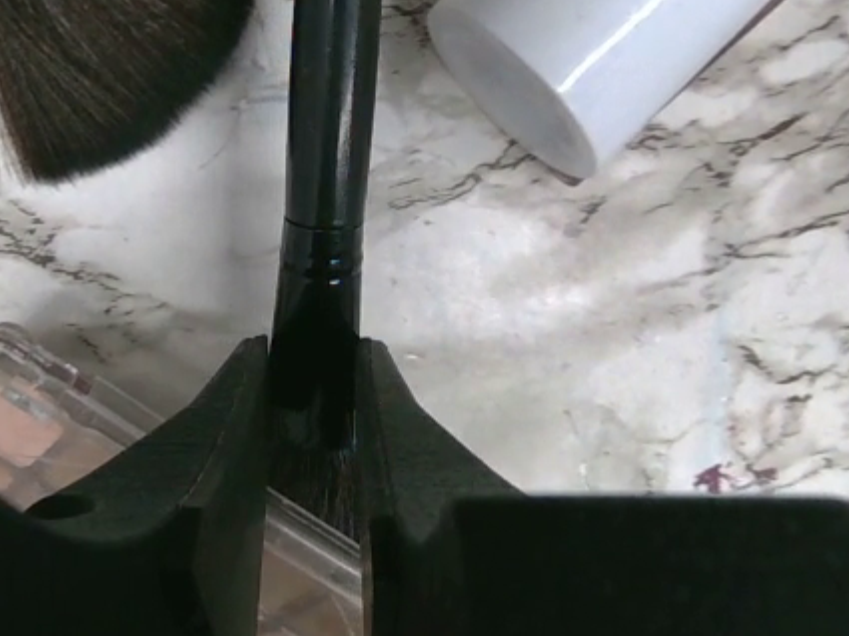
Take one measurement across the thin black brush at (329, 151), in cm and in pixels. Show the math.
Physical size ≈ 1.3 cm
Endpoints: (288, 150), (368, 153)
Size in pixels = sqrt((368 - 288)^2 + (153 - 150)^2) = 80 px
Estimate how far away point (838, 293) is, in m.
0.20
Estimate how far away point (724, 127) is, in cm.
18.5
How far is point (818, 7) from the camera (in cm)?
18.3
